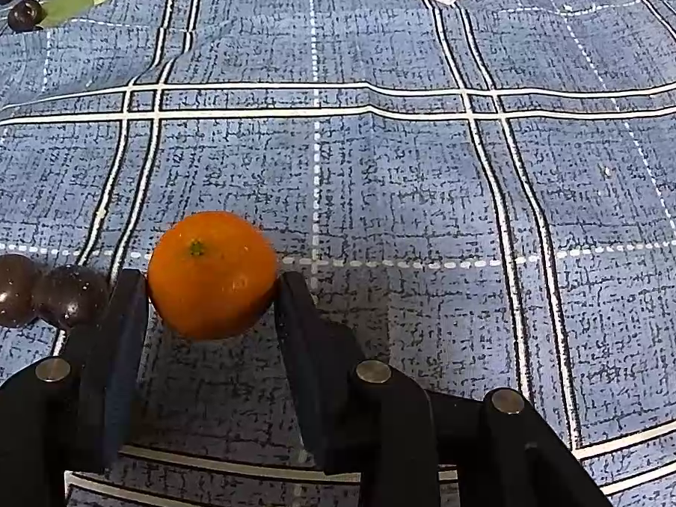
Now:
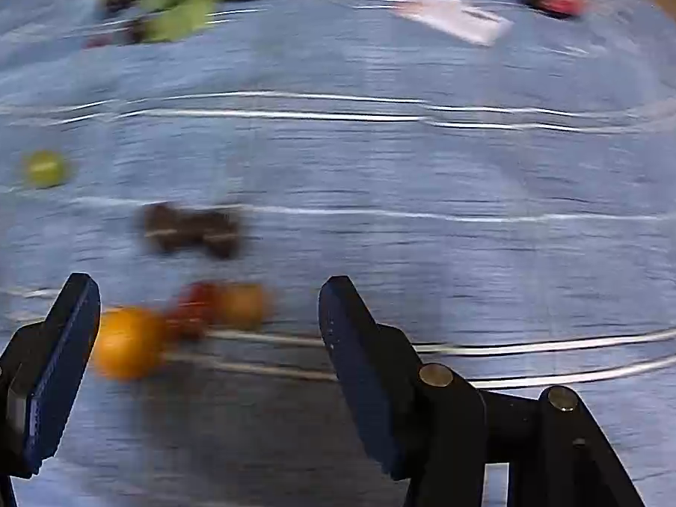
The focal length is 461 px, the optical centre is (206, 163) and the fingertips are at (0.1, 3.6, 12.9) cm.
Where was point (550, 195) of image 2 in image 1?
[546, 219]
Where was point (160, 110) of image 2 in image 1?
[34, 116]
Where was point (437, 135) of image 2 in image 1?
[386, 134]
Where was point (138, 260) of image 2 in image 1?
out of view
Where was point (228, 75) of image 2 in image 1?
[120, 64]
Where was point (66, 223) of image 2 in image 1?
out of view
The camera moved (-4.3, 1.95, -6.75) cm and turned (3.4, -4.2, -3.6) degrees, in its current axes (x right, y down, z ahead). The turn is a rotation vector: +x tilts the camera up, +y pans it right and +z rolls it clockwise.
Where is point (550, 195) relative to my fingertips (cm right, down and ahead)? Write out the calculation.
Match in image 1: (546, 219)
Lens distortion: too large to triangulate
Estimated depth: about 19.0 cm
Right of the camera: about 17.9 cm
Down from the camera: about 1.7 cm
Offset = (right, down, depth) - fingertips = (17.9, 1.7, 19.0) - (0.1, 3.6, 12.9) = (17.8, -1.9, 6.1) cm
Between the fingers? no
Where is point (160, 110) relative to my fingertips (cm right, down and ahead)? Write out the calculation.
Match in image 1: (34, 116)
Lens distortion: too large to triangulate
Estimated depth: about 31.0 cm
Right of the camera = (x - centre x) * depth / focal length = (160 - 206) * 31.0 / 461 = -3.1 cm
Down from the camera = (y - centre y) * depth / focal length = (110 - 163) * 31.0 / 461 = -3.6 cm
Offset = (right, down, depth) - fingertips = (-3.1, -3.6, 31.0) - (0.1, 3.6, 12.9) = (-3.2, -7.2, 18.1) cm
Between the fingers? no
